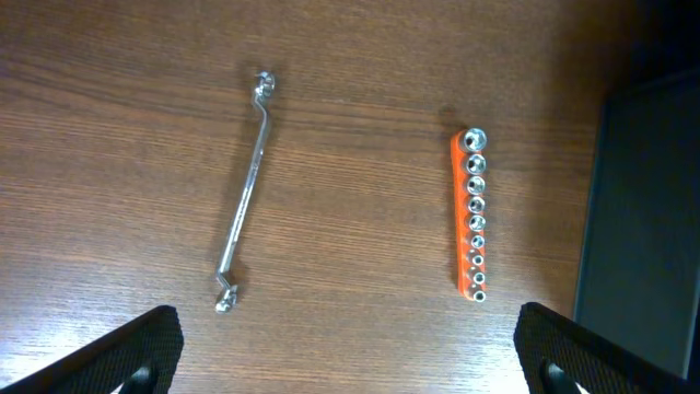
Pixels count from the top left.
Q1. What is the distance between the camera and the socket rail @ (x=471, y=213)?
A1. Roughly 0.246 meters from the viewpoint.

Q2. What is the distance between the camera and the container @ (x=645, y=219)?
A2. Roughly 0.220 meters from the viewpoint.

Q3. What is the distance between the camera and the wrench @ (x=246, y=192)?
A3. Roughly 0.246 meters from the viewpoint.

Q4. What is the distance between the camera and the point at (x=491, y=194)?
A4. Roughly 0.261 meters from the viewpoint.

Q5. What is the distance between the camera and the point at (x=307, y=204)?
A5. Roughly 0.251 meters from the viewpoint.

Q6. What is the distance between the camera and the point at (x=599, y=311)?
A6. Roughly 0.249 meters from the viewpoint.

